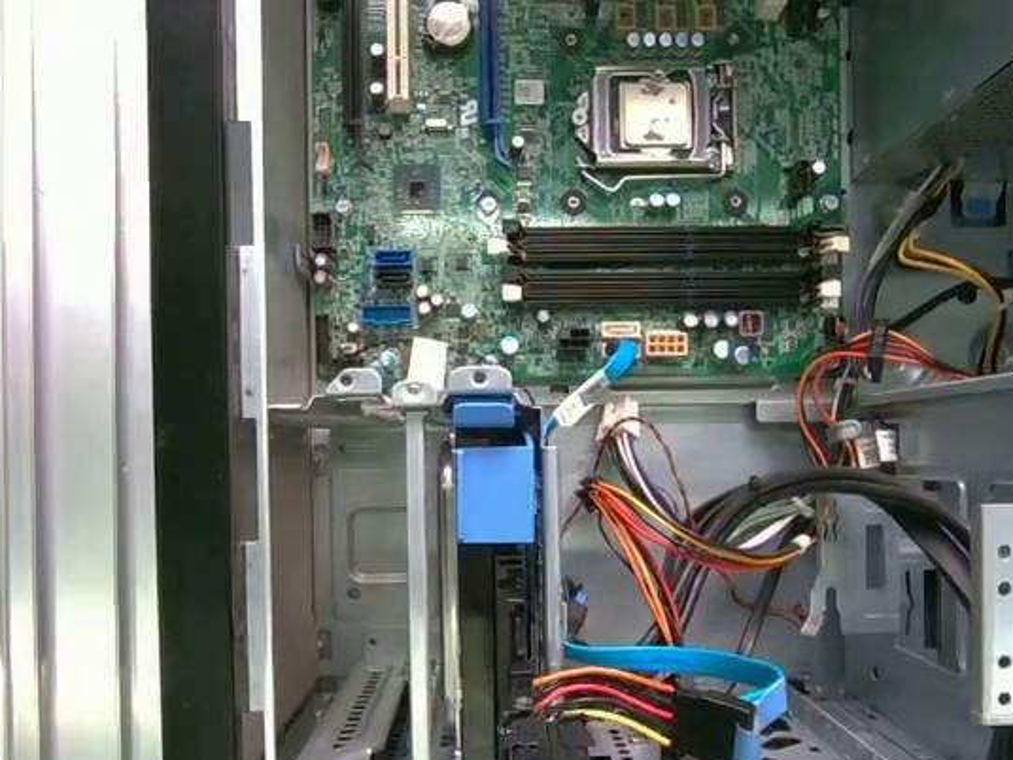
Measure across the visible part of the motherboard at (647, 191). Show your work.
Actual size ≈ 24.6 cm
Endpoints: (314, 191), (840, 191)
Apparent size = 840 − 314 = 526 px
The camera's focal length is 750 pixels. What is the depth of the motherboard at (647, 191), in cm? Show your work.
Distance from the camera = focal length × actual size / apparent size = 750 × 24.6 / 526 = 35.1 cm
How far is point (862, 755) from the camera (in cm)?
26.9
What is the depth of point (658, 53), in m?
0.347
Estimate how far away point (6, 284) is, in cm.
36.2
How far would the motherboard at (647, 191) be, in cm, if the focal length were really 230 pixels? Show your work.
Distance from the camera = focal length × actual size / apparent size = 230 × 24.6 / 526 = 10.8 cm
